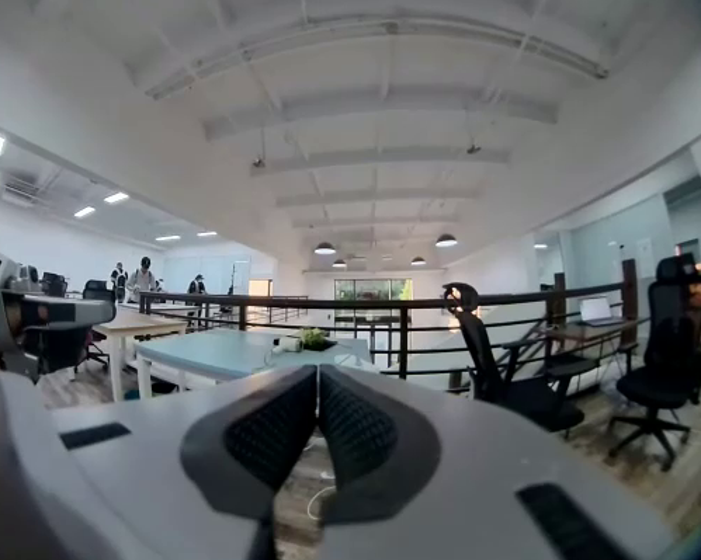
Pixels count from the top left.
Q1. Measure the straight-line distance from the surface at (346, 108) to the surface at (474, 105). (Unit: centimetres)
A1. 186.0 centimetres

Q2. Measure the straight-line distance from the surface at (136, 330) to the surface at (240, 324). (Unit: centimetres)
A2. 90.3 centimetres

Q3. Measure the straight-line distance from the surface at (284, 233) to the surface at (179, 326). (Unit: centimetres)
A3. 500.3 centimetres

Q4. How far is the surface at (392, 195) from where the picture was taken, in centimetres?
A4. 524.6 centimetres

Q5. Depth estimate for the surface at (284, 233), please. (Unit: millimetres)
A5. 6261 millimetres

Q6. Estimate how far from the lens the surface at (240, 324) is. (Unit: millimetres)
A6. 1769 millimetres

